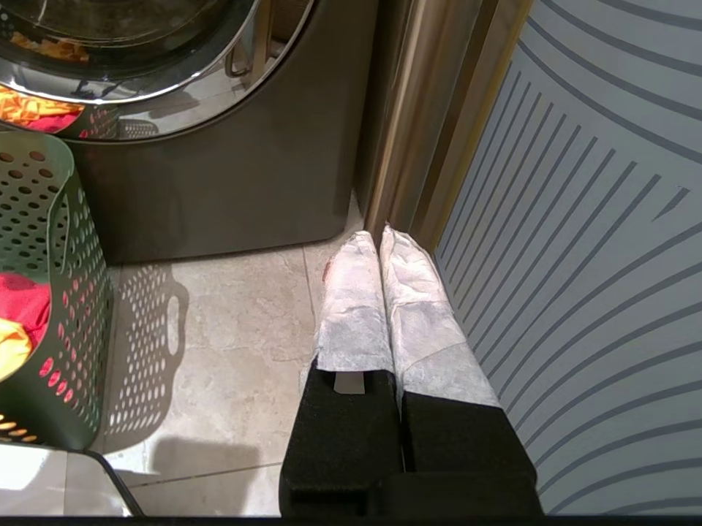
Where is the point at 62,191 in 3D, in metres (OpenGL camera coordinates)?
(-0.351, 0.088, -0.564)

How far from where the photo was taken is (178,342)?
78.8 centimetres

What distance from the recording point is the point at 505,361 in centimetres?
28.7

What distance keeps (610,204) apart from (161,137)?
0.595m

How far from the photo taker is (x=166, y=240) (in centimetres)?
82.1

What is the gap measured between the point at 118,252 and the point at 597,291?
0.807m

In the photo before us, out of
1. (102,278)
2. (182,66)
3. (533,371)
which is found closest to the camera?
(533,371)

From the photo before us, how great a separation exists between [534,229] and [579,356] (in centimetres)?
6.7

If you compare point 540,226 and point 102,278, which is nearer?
point 540,226

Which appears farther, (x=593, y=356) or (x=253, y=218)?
(x=253, y=218)

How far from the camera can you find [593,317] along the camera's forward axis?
0.207 metres

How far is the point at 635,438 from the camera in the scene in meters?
0.188

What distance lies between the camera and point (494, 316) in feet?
0.968

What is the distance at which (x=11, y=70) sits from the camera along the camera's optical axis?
1.767 ft

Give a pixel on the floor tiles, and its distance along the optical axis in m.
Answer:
(221, 313), 0.828 m

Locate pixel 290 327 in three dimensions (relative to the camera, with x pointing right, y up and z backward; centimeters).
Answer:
(-10.6, -11.3, -82.9)

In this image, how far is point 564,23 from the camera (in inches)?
8.33

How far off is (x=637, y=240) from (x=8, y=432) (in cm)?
61.3
